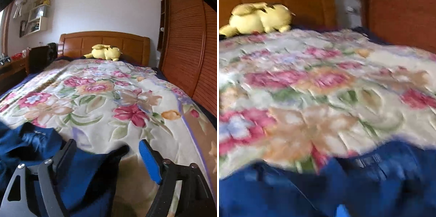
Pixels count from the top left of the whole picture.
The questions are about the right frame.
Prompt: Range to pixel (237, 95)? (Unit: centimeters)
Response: 61.3 cm

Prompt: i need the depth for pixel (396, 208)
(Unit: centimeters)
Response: 25.9 cm

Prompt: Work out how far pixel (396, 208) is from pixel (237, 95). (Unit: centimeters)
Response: 52.5 cm

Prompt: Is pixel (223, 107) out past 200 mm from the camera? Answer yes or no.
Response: Yes

